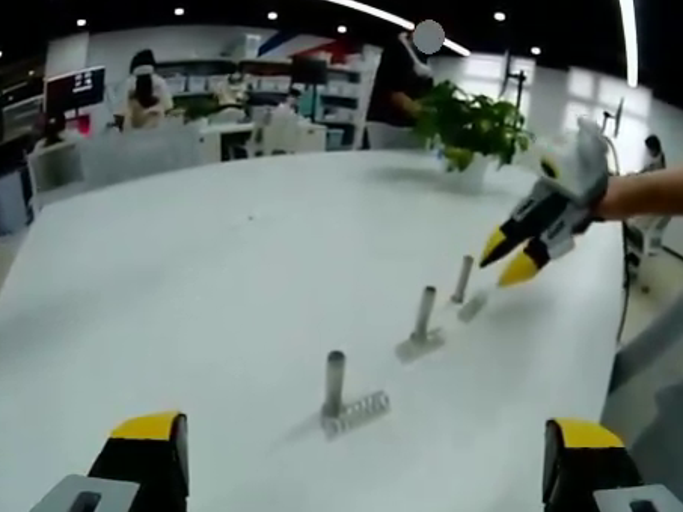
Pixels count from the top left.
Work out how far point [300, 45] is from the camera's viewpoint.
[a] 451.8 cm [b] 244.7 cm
a
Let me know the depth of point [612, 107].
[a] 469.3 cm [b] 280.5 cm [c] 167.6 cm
b
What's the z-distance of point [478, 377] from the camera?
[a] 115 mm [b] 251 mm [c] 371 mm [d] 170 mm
b
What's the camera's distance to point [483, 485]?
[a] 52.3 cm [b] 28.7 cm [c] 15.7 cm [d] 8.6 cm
c
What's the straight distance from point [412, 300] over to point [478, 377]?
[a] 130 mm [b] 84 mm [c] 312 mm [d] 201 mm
a
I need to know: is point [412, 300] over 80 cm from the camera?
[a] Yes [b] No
b
